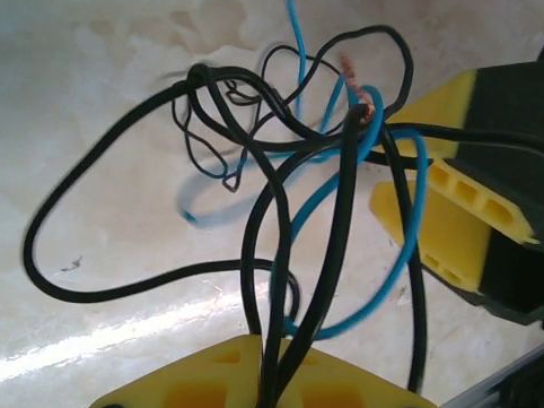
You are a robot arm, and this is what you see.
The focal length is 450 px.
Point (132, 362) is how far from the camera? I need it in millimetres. Close to 210 mm.
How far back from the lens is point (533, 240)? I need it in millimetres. 137 mm, roughly.
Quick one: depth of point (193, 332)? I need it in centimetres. Estimated at 22.5 cm.
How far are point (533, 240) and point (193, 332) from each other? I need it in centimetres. Roughly 15.9 cm.
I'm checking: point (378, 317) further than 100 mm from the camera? Yes.
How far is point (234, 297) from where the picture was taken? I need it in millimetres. About 235 mm from the camera.
